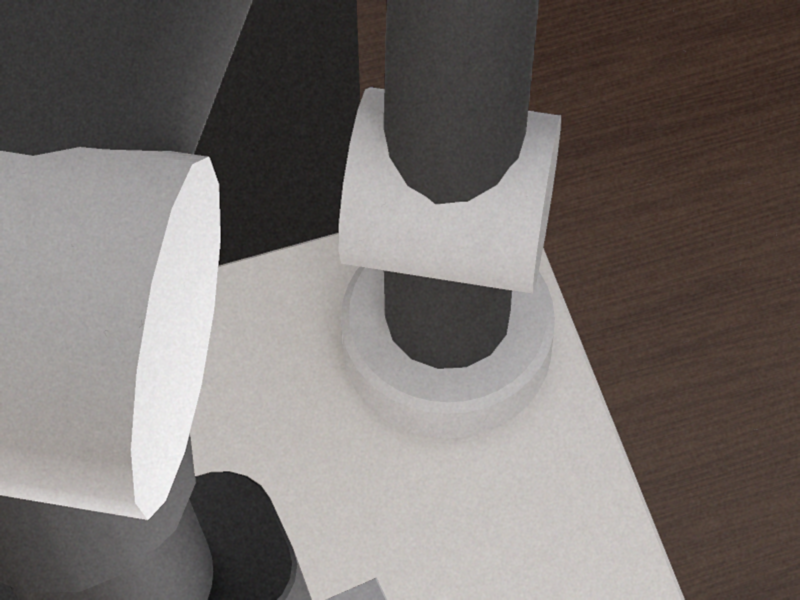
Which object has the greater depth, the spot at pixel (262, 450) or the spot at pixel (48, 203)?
spot at pixel (262, 450)
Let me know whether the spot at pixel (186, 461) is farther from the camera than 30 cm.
Yes
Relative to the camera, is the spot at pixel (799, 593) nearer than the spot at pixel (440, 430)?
No
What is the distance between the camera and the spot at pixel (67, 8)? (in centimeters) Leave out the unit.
49.9
